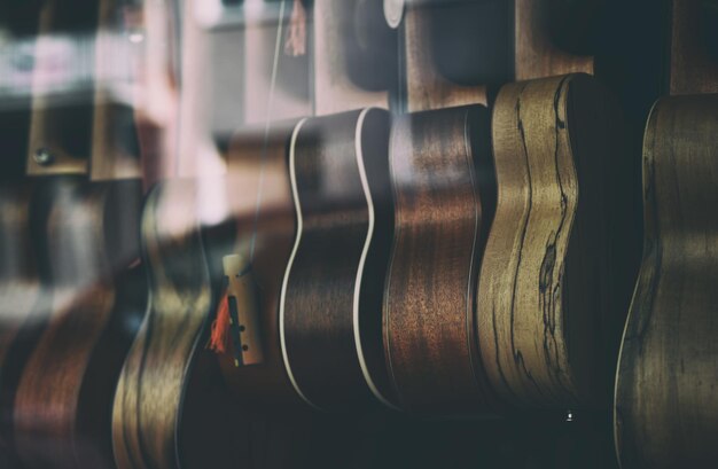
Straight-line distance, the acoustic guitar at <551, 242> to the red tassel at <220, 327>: 1 ft.
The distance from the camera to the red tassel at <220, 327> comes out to 5 ft.
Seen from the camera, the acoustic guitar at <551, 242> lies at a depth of 5 ft.
